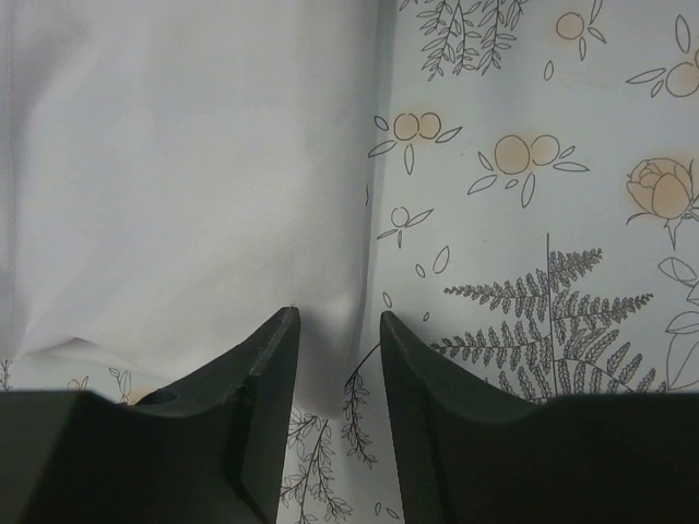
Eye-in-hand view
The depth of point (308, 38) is 15.9 cm.
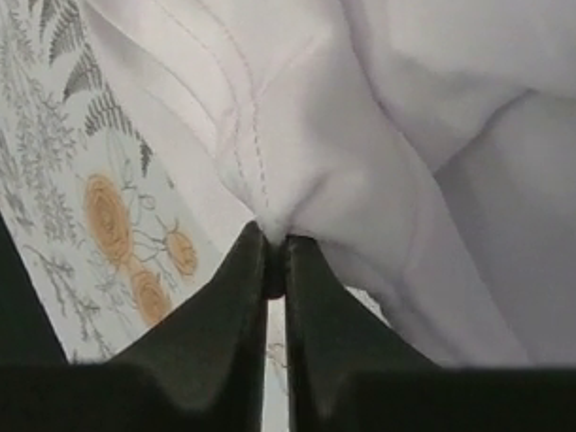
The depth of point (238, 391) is 7.0 cm.
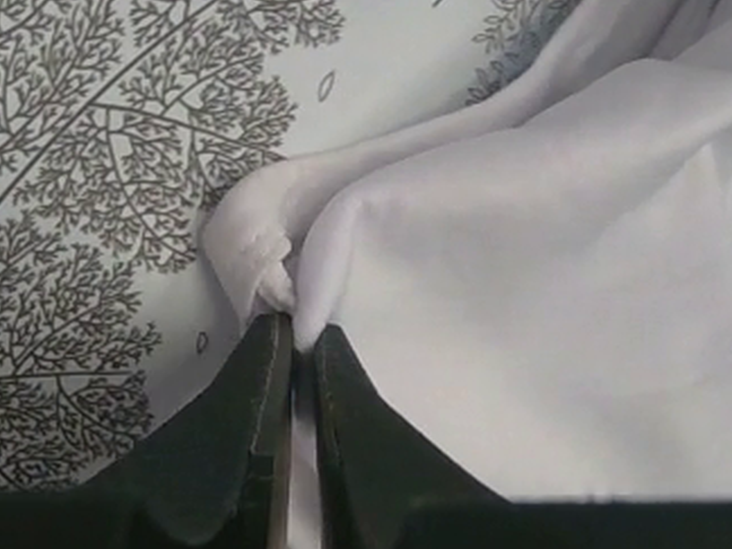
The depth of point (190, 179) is 14.1 cm.
